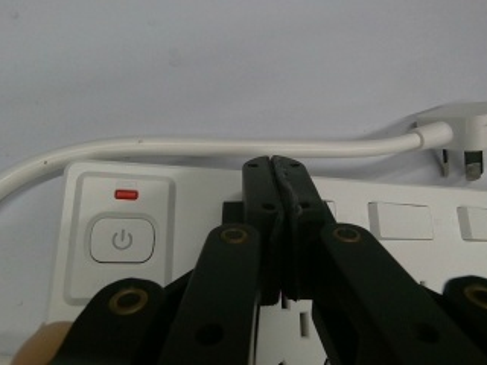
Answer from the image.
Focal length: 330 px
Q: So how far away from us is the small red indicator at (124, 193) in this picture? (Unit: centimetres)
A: 10.1 cm
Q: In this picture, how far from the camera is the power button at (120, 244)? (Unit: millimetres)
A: 97 mm
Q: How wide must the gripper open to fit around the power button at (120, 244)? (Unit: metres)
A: 0.018 m
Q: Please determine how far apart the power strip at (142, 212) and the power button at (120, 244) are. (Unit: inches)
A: 0.4 in
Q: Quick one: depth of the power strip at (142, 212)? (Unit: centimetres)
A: 10.1 cm
